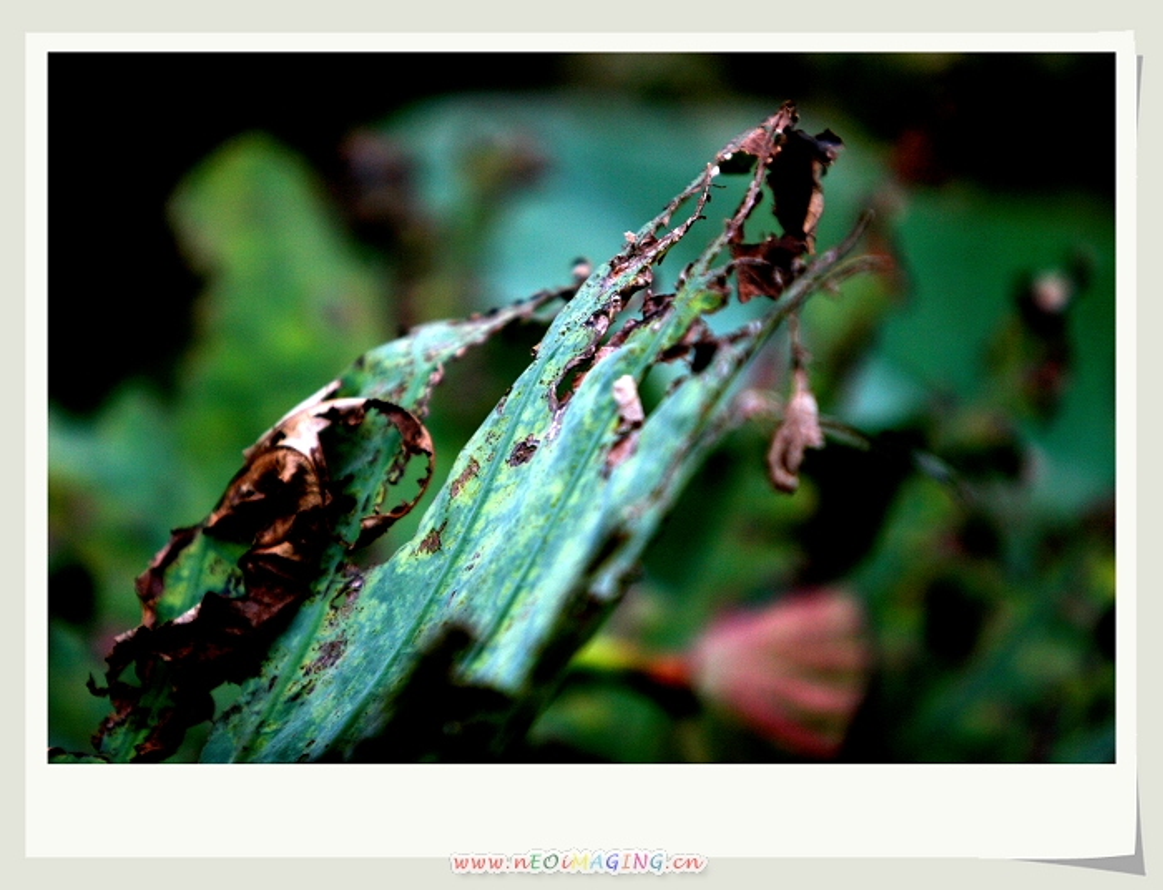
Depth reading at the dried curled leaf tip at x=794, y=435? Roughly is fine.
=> 45 centimetres.
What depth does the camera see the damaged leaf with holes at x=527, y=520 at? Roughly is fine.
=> 42 centimetres.
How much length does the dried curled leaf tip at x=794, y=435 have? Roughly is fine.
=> 3 centimetres.
